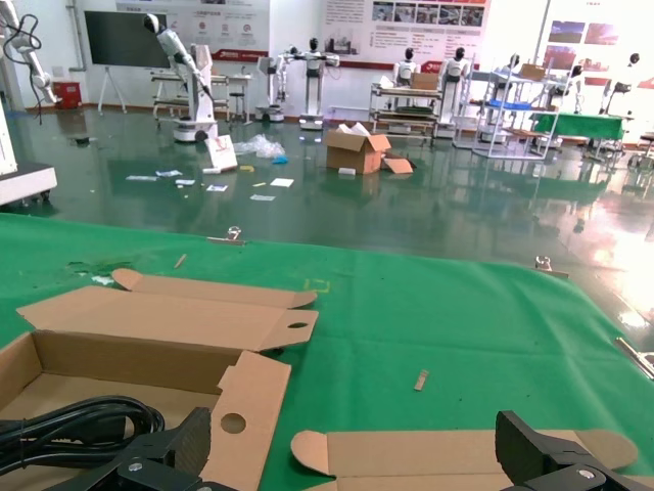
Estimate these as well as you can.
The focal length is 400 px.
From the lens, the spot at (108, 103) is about 5.930m away.
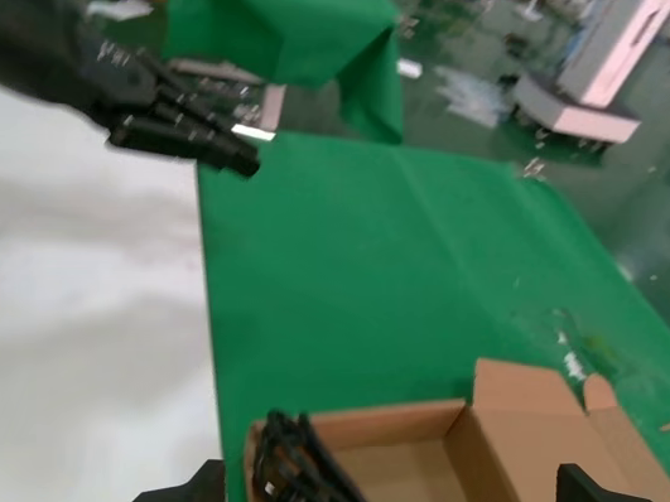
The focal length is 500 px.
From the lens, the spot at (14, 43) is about 0.292m away.
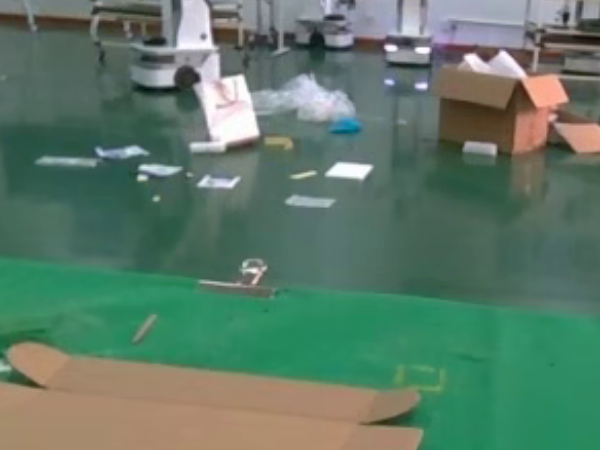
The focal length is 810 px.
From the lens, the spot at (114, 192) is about 3.473m away.
